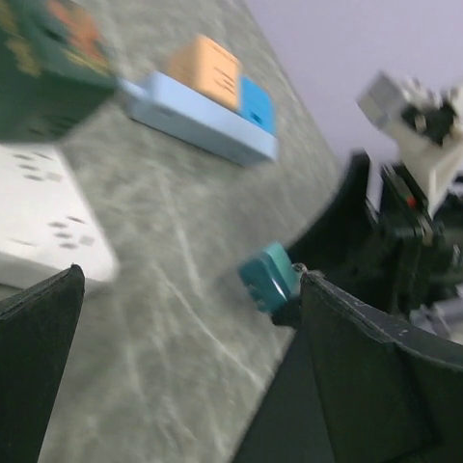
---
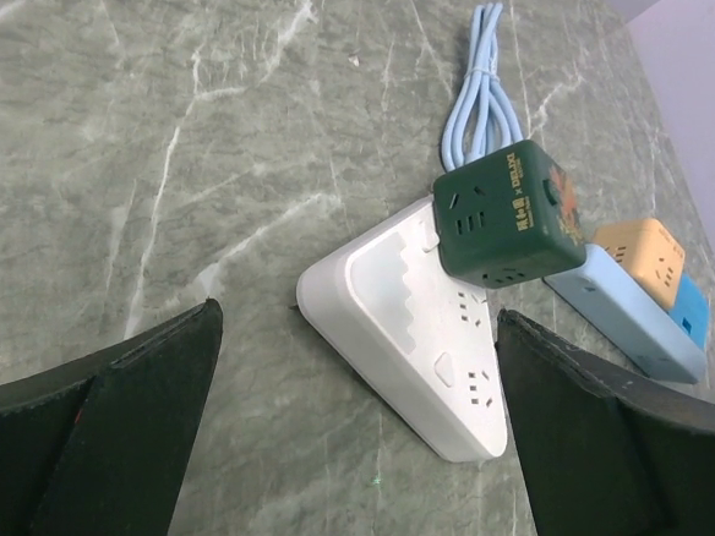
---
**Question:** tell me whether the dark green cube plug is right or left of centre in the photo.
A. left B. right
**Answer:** B

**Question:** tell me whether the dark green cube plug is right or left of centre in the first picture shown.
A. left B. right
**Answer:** A

